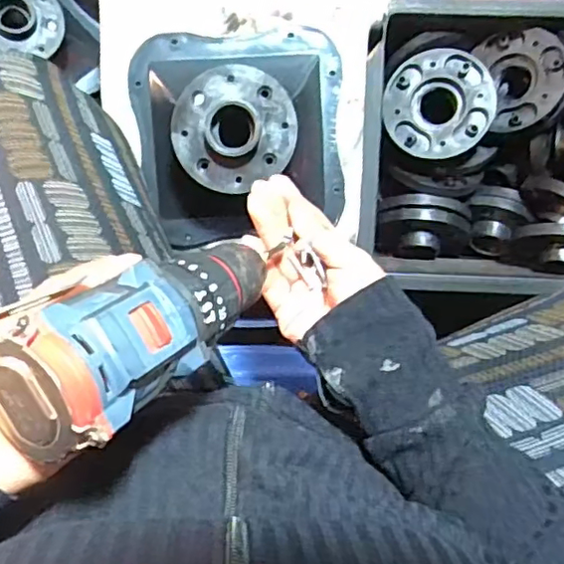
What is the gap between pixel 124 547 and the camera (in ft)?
0.840

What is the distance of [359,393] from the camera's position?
0.358 m

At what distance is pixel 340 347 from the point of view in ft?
1.198

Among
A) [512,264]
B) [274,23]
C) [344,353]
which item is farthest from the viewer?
[512,264]

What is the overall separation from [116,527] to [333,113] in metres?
0.387

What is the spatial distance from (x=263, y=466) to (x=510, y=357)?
0.232 m

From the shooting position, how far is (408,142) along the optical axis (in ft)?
1.823

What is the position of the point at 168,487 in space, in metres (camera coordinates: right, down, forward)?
(-0.056, 0.101, 0.298)

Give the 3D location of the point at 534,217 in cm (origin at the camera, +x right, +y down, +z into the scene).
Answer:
(23.9, -6.1, 58.0)

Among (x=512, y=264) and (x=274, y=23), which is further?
(x=512, y=264)

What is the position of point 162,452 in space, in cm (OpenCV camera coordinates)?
(-6.1, 8.6, 30.7)

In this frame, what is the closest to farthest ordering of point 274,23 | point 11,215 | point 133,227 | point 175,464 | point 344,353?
point 175,464
point 344,353
point 11,215
point 133,227
point 274,23

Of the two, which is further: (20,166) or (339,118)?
(339,118)

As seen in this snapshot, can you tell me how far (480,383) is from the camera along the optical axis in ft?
1.468

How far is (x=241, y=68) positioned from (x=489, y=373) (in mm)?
297

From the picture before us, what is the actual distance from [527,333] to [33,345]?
361 millimetres

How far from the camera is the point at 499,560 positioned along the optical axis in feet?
1.088

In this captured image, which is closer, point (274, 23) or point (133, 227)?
point (133, 227)

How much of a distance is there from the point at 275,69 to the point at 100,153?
6.76 inches

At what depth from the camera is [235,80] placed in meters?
0.465

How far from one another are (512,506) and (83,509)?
22.8cm

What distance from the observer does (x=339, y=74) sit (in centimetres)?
53.0

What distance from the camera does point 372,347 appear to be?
1.178ft
